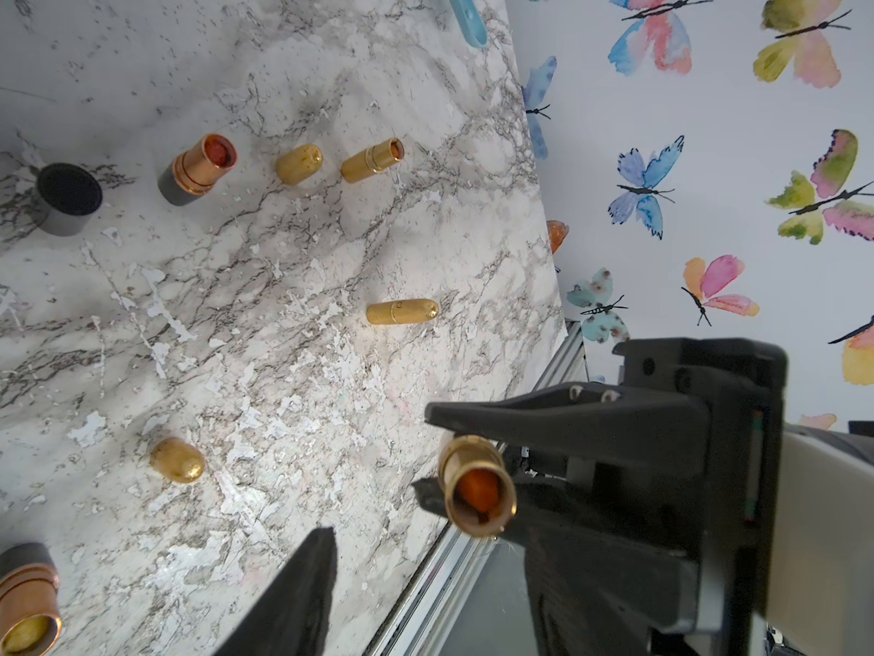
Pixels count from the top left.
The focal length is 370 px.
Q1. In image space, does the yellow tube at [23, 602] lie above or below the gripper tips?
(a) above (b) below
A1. b

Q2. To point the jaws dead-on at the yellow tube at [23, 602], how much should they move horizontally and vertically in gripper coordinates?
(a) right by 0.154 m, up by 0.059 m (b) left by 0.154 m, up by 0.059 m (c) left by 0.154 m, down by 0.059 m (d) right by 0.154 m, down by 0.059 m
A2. c

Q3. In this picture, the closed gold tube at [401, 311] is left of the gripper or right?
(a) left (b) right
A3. a

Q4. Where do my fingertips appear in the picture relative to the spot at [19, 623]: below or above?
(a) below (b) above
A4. b

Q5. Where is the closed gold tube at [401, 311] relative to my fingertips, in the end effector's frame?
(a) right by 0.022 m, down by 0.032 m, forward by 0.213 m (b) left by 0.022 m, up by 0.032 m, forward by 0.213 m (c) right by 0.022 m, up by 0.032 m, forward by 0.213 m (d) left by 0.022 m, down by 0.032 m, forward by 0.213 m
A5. d

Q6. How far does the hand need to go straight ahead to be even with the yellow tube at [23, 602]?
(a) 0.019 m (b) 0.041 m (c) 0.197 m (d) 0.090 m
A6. a

